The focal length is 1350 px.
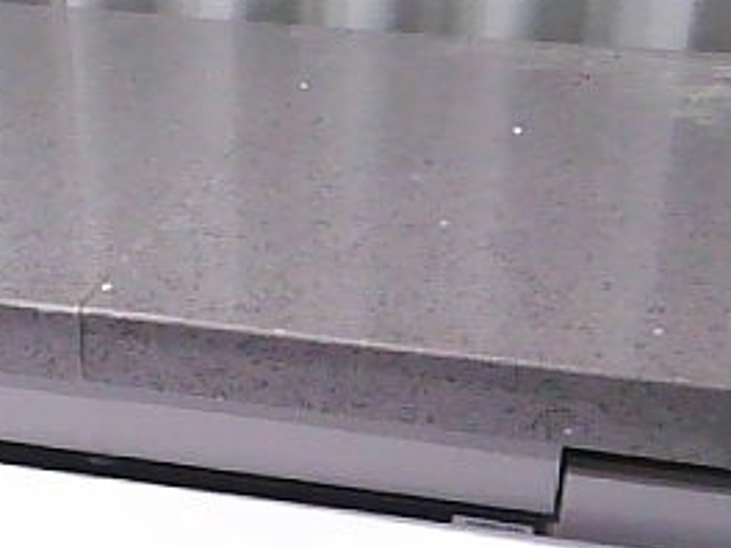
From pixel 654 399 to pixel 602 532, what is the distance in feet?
0.24

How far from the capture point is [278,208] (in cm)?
70.2

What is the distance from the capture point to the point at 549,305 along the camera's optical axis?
0.61 m

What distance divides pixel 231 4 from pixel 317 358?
501mm

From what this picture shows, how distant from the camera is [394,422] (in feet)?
1.91

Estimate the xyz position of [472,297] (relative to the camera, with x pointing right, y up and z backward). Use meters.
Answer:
(0.048, -0.011, -0.617)

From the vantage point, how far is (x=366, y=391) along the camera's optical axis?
0.58 metres

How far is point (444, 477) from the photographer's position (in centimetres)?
60.0

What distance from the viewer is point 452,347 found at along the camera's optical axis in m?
0.57

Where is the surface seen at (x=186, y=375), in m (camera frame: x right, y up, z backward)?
(-0.078, -0.044, -0.590)

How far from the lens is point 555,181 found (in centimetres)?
76.3

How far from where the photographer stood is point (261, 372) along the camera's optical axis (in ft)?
1.91

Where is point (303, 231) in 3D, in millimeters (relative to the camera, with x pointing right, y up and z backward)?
(-31, 21, -677)

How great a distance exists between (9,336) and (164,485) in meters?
0.10

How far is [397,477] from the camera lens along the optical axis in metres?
0.60

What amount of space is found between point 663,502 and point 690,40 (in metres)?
0.51
